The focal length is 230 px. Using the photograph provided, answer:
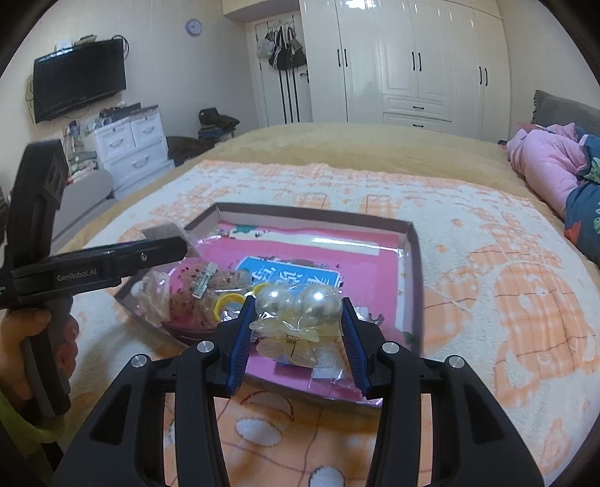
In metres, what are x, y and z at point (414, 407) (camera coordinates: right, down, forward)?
(0.033, 0.045, 0.046)

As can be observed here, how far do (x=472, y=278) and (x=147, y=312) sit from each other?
0.366 meters

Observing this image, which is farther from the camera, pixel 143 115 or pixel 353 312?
pixel 143 115

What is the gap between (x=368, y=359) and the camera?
73mm

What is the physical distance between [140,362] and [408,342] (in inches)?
6.93

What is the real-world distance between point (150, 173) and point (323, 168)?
135.2cm

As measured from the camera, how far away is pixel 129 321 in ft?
0.698

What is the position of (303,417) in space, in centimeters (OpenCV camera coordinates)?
(0.4, 12.9, 13.8)

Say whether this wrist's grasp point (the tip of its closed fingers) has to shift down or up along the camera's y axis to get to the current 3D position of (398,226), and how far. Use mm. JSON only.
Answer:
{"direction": "up", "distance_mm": 62}

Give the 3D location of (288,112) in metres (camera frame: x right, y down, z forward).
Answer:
(-0.130, -1.903, 2.873)

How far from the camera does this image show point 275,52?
2.277 metres

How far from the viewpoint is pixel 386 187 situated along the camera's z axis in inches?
16.77

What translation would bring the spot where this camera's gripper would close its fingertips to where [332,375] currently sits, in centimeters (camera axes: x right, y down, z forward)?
(2.5, 6.2, 2.6)

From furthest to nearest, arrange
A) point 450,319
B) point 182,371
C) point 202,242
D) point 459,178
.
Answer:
1. point 459,178
2. point 202,242
3. point 450,319
4. point 182,371

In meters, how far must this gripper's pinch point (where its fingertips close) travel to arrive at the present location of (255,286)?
0.110

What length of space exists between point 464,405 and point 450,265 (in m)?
0.242

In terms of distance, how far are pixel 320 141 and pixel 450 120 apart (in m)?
2.043

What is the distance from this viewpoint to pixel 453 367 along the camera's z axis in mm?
59

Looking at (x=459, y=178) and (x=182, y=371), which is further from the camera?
(x=459, y=178)

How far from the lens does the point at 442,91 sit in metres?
1.654

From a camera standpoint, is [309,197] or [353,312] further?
[309,197]

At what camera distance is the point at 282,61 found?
2.351 metres

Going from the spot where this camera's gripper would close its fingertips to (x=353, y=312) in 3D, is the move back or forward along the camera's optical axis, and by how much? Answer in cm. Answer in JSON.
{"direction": "back", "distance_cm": 2.8}

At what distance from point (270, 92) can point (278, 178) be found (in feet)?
10.013

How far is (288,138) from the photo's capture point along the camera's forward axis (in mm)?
975

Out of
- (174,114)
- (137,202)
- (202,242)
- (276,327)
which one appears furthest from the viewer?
(174,114)

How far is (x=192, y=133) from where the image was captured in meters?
1.991
